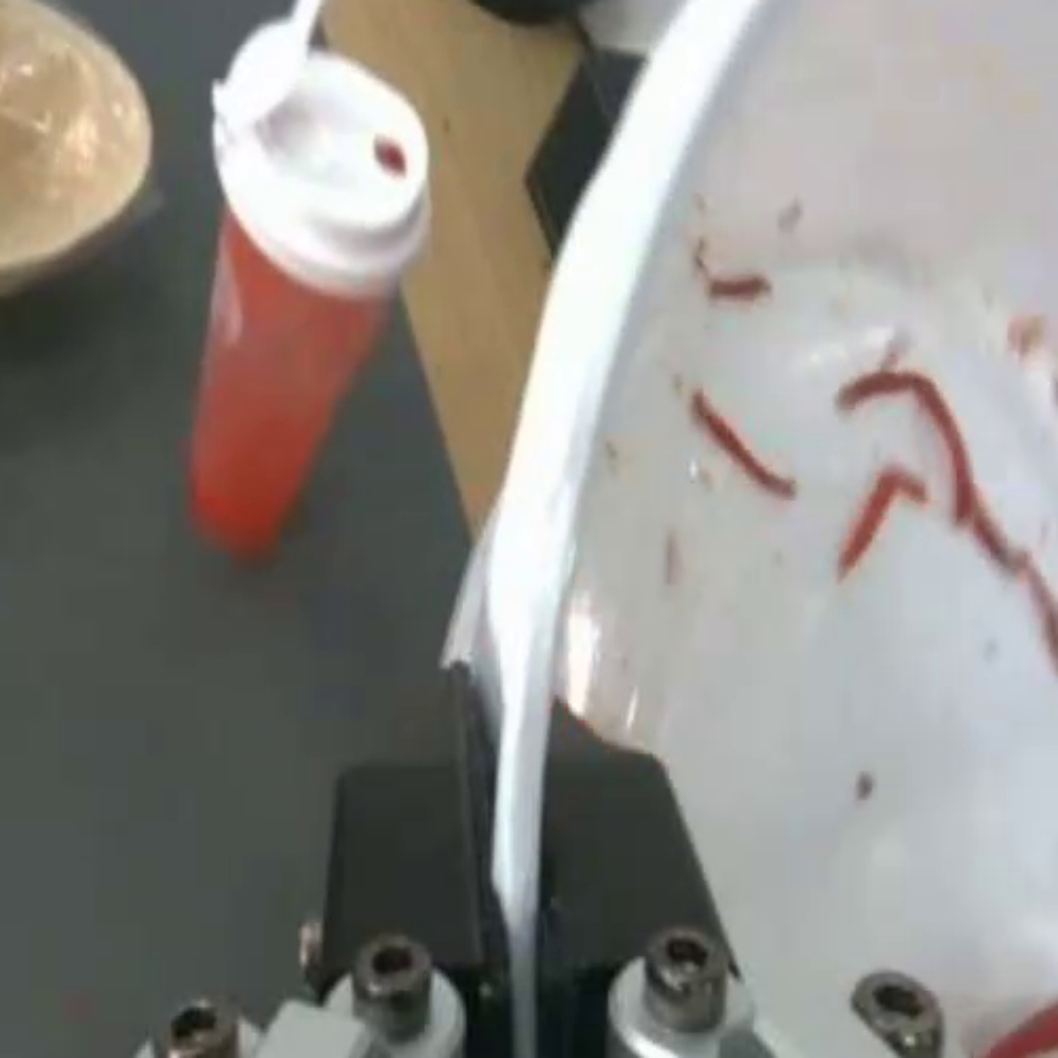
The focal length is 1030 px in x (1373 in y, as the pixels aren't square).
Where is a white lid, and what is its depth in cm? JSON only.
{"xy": [326, 178], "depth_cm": 40.1}
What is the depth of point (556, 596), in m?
0.12
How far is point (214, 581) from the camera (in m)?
0.54
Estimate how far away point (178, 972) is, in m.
0.46
